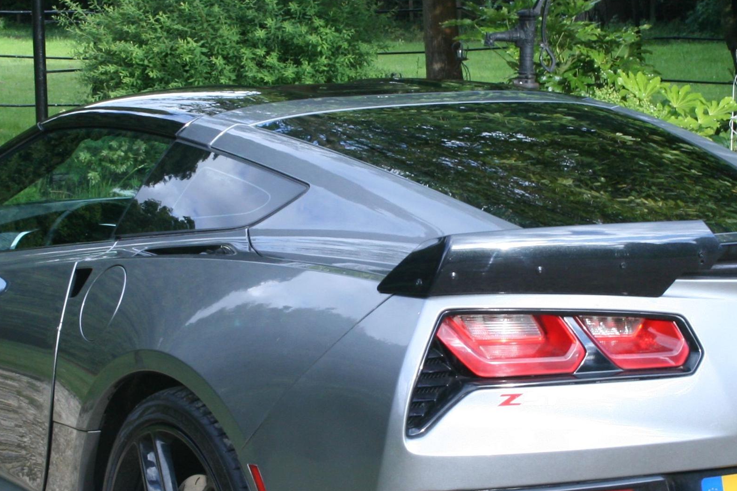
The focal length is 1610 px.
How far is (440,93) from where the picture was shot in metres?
4.16

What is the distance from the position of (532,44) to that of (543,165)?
22.1ft

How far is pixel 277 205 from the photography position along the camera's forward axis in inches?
135

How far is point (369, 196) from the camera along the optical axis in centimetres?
331

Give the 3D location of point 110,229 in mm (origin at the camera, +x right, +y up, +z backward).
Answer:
(-600, 38, -3737)

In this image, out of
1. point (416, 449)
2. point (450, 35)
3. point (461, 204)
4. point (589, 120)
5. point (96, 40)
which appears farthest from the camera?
point (450, 35)

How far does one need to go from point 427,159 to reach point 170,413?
32.1 inches

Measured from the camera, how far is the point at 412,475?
2.72 metres

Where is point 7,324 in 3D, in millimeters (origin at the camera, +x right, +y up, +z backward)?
(-854, -188, -3805)

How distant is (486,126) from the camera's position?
3.87 metres

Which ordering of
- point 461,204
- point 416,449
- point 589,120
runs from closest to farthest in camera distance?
point 416,449
point 461,204
point 589,120

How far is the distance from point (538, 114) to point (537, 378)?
1.41 metres

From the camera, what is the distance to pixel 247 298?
10.3 feet

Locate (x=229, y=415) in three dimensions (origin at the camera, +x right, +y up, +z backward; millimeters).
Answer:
(-264, -323, -3040)

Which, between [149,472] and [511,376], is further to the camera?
[149,472]

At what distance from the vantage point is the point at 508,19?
10795 mm

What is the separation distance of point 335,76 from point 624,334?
11.4 metres

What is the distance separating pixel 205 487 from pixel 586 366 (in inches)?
34.4

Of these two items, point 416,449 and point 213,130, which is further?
point 213,130

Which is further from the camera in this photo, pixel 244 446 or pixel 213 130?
pixel 213 130

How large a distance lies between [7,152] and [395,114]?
117cm

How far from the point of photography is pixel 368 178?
11.1 feet

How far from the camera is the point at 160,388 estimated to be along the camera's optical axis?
3.35m
